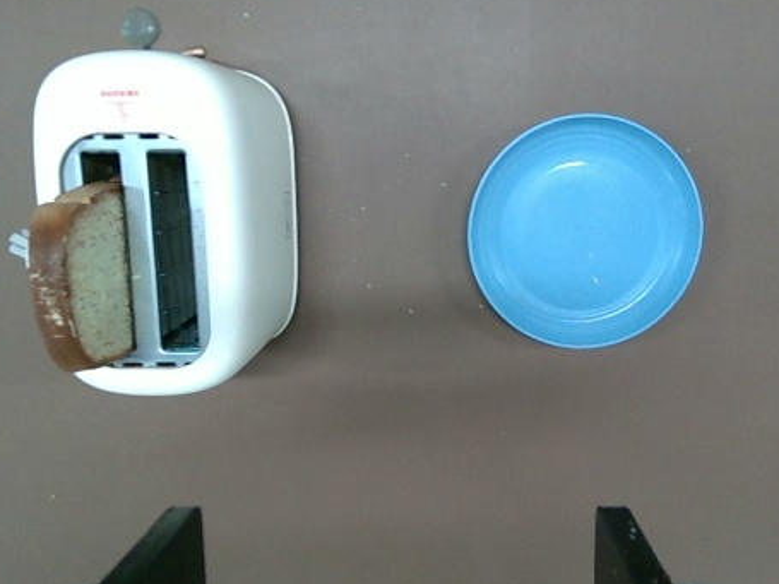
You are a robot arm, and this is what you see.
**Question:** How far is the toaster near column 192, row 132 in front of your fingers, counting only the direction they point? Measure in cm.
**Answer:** Approx. 25.4 centimetres

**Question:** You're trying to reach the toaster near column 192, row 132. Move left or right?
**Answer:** Left

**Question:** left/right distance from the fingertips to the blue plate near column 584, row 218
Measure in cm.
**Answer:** Right 13.0 centimetres

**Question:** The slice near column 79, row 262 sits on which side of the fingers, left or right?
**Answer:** Left

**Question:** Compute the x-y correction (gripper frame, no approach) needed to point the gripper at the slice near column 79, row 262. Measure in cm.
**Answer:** Left 19.3 centimetres and up 4.8 centimetres

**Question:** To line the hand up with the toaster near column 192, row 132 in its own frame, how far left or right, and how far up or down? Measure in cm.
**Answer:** Left 14.5 centimetres and up 12.4 centimetres

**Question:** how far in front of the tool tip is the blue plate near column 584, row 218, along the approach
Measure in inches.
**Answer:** Approx. 16.3 inches

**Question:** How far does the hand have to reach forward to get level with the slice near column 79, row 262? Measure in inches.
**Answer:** Approx. 8.2 inches

